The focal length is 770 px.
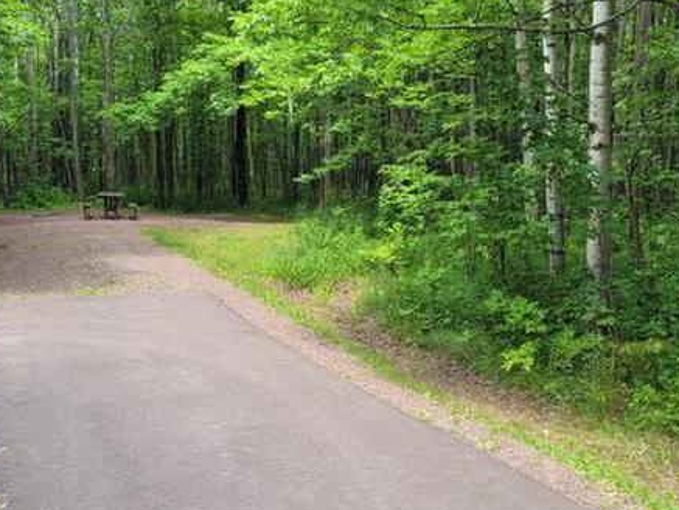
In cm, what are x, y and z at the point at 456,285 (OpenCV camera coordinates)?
(168, 44, 1124)

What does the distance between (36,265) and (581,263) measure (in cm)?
969

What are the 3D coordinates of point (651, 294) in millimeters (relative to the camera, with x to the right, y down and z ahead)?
(3955, 505, 9892)

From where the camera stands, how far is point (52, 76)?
39419 mm

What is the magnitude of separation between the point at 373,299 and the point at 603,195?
4.35 metres

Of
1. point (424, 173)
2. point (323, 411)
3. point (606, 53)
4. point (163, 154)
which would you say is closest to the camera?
point (323, 411)

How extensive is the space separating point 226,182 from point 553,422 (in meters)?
32.9

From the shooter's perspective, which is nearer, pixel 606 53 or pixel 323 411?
pixel 323 411

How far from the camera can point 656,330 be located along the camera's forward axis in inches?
360

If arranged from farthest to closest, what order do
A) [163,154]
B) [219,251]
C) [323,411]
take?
[163,154]
[219,251]
[323,411]

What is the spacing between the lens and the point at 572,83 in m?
14.9

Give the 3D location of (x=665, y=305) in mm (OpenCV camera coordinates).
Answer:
(3968, 617, 9500)

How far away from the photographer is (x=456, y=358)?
10.0 m

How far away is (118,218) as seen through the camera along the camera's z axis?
75.1 feet

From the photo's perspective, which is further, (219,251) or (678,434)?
(219,251)

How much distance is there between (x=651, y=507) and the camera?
18.4 feet

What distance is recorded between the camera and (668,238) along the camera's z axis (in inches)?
457

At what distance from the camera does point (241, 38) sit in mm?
19188

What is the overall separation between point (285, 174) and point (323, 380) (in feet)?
85.8

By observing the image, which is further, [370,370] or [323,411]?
[370,370]

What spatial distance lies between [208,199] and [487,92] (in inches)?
793

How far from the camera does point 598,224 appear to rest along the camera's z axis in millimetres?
9200

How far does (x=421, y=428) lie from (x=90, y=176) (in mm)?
40075
